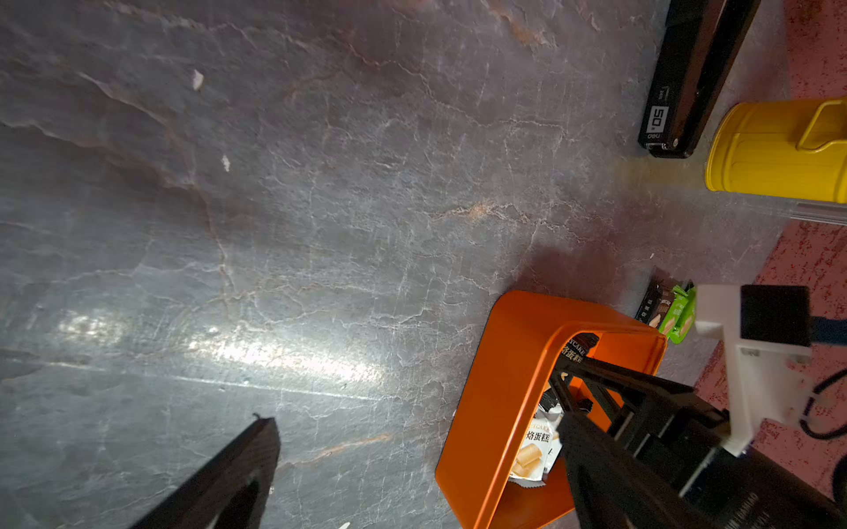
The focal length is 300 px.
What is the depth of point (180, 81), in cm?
11.1
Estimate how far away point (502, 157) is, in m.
0.20
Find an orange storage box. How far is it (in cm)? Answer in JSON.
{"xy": [534, 322], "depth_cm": 20.8}
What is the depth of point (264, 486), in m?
0.09
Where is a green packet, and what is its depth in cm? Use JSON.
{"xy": [677, 322], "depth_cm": 41.2}
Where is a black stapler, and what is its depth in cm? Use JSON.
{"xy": [707, 26], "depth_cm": 22.1}
